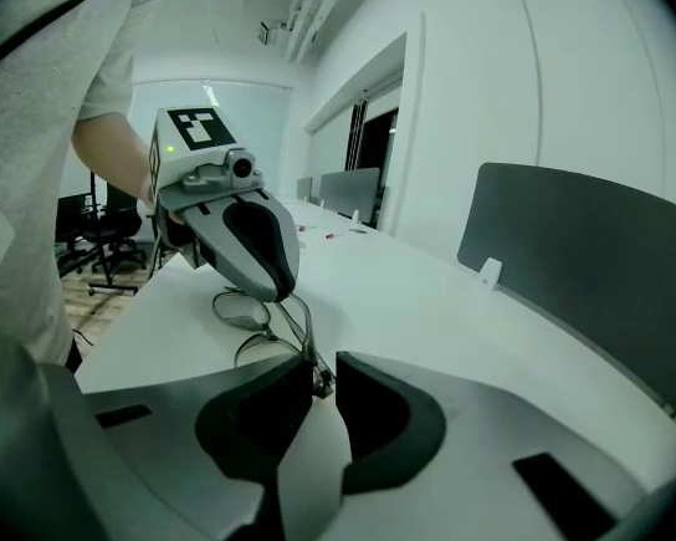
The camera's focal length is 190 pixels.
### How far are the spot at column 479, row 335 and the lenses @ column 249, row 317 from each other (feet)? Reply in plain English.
Looks like 0.9 feet.

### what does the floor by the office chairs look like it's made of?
it looks like wood, or something with a wood-look finish.

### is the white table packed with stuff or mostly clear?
it's mostly clear, with just a few things on it.

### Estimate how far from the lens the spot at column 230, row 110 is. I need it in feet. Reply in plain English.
Depth: 6.1 feet.

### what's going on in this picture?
a person is holding a grey and black gripper over a pair of glasses at a white table in an office-like room, seen from another gripper in the foreground.

